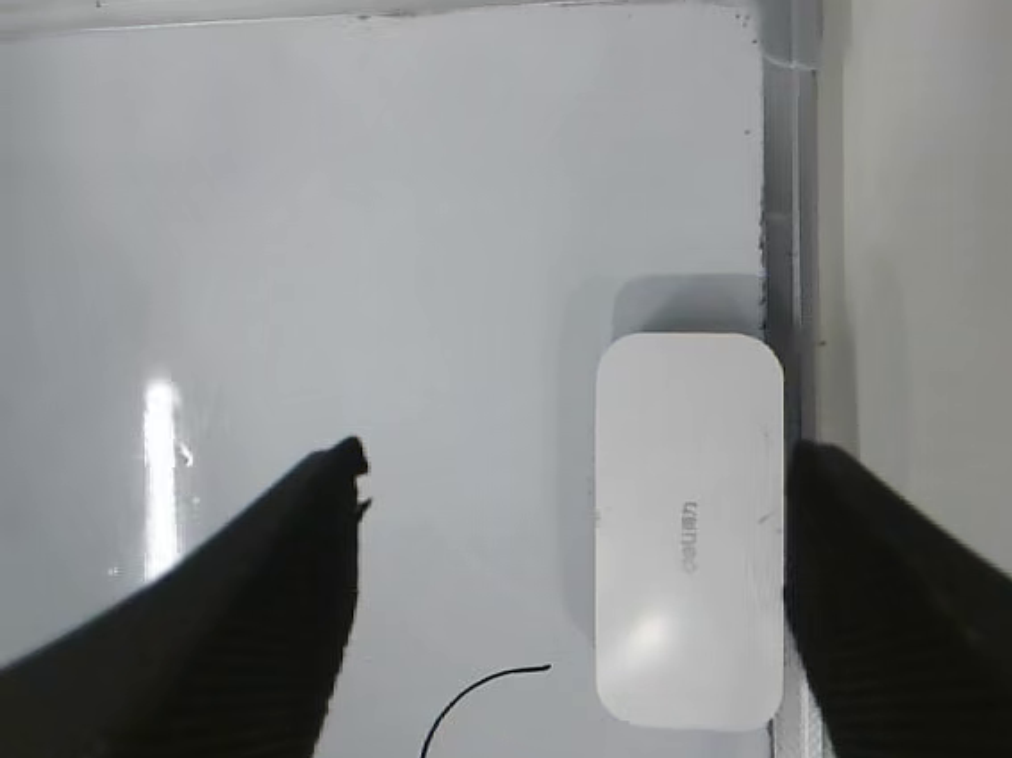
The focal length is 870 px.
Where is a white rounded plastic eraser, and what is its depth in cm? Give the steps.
Position in the image: (688, 405)
Opposite edges: (688, 334), (688, 728)
Size in the image = 728 - 334 = 394 px
Real size: about 13.2 cm
Distance from the camera = focal length * real size / size in the image = 870 * 13.2 / 394 = 29.1 cm
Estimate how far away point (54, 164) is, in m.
0.34
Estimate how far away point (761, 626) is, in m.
0.29
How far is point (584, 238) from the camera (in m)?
0.32
